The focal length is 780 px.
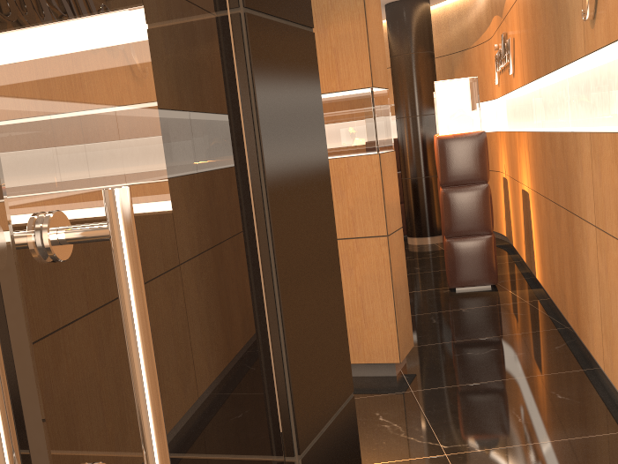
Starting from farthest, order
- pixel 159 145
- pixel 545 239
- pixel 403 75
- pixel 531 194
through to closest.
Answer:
1. pixel 403 75
2. pixel 531 194
3. pixel 545 239
4. pixel 159 145

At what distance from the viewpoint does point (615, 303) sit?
3922mm

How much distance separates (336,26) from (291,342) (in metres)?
3.59

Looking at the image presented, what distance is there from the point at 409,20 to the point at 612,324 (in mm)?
7281

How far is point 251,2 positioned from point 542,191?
5.19 m

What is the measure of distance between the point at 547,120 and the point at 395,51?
5.22m

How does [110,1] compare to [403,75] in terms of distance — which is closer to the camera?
[110,1]

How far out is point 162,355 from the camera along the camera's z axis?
95 cm

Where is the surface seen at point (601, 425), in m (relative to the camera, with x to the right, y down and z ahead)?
(1.47, 0.97, 3.87)

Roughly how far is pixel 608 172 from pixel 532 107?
2.77 meters

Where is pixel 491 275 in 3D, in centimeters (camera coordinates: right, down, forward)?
(174, 42, 742)

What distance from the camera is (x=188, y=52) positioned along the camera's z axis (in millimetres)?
1184

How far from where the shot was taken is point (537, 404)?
4.27 metres

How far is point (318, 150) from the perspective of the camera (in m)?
1.80

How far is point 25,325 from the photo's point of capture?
66 centimetres

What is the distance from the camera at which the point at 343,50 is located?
4.83 metres

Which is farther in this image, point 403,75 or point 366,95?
point 403,75

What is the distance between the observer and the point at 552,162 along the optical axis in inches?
222

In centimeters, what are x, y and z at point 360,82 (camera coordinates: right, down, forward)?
(31, -91, 483)

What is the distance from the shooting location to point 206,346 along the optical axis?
3.70ft

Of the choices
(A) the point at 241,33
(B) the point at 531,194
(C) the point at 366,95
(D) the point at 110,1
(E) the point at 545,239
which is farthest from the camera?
(B) the point at 531,194

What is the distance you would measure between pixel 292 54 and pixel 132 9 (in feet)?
2.42

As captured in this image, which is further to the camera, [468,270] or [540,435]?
[468,270]
